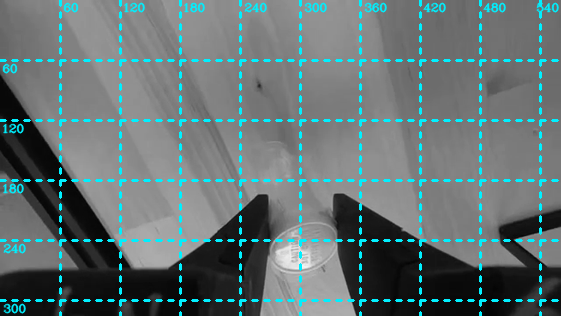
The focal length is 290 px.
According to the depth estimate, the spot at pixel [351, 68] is 14.1 centimetres from the camera.
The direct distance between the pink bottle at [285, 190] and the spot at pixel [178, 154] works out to 7.7 centimetres.
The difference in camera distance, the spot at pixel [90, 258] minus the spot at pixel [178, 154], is 2.4 centimetres.
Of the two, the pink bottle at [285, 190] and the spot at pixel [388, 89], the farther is the spot at pixel [388, 89].
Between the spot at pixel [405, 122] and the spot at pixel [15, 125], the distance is 21.3 centimetres.
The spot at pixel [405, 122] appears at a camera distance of 15.0 centimetres.
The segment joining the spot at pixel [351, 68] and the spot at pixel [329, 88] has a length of 1.5 centimetres.
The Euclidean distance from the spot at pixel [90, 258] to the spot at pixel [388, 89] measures 20.9 centimetres.
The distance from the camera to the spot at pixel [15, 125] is 15.6 centimetres.
